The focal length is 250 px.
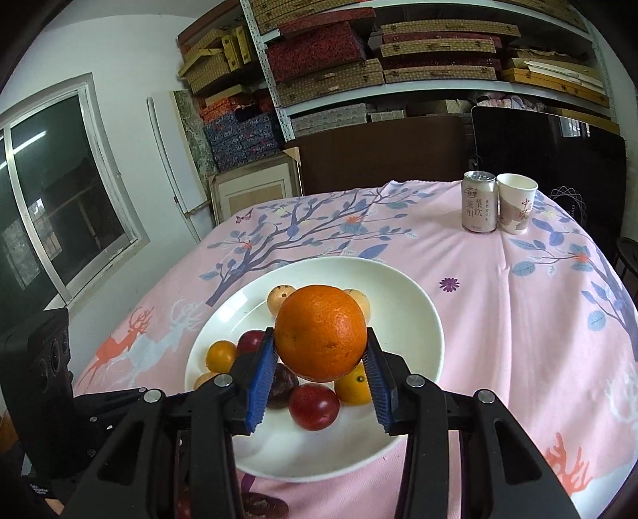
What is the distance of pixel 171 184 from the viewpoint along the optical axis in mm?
1216

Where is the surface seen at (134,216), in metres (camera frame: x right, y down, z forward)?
(-1.038, -0.310, 1.057)

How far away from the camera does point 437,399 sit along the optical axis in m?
0.064

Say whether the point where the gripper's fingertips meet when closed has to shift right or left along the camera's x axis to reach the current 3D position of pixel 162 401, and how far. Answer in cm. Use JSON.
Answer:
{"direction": "left", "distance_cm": 5.3}

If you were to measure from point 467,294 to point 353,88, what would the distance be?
1.073 m

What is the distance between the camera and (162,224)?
1199 mm

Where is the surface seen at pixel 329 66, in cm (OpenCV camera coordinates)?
(4.0, -91.2, 81.1)

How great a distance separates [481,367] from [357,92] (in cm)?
117.2

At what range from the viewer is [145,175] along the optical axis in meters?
1.052

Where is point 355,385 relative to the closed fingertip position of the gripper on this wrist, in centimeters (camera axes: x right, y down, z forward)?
(2.4, 4.5, 3.4)

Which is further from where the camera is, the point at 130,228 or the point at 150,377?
the point at 130,228

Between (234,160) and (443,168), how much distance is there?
4.065 feet

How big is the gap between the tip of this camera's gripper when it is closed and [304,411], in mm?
71

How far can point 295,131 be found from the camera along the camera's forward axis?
1.154m

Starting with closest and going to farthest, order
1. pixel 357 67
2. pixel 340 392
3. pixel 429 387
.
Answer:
pixel 429 387
pixel 340 392
pixel 357 67

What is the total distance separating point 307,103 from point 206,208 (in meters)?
0.936

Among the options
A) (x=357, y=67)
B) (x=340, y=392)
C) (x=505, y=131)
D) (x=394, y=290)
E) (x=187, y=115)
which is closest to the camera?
(x=340, y=392)

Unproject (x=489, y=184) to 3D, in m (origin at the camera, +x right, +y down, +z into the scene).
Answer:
(0.254, -0.131, 0.287)

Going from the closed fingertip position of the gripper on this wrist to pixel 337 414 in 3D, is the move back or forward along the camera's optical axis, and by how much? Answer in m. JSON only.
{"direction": "forward", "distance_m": 0.032}

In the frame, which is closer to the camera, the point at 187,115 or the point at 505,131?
the point at 505,131

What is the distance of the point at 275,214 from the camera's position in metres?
0.605

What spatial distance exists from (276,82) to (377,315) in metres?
1.206

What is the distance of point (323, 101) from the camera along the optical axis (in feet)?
3.224

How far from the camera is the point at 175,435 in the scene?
0.191 feet

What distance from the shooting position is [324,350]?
0.094 meters

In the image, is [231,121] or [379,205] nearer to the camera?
[379,205]

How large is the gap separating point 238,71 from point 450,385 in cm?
168.6
